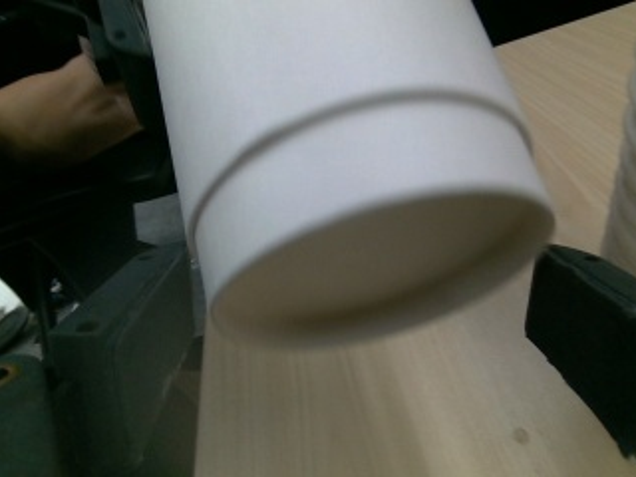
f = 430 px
Query: Is the distance from the camera to point (635,362) smaller than the distance from the camera to point (476,450)?
A) No B) Yes
Result: B
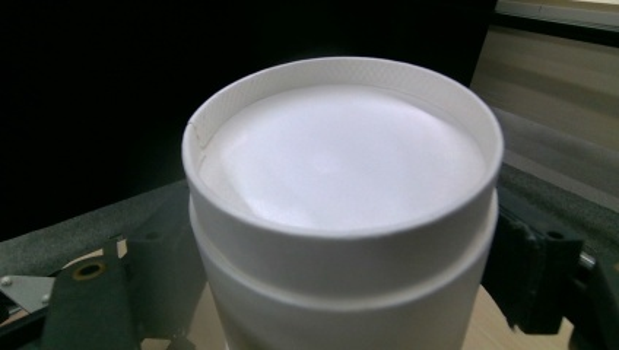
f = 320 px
Query: Is the distance from the camera to point (615,199) smaller than the distance from the camera to point (520,162)?
A) Yes B) No
Result: A
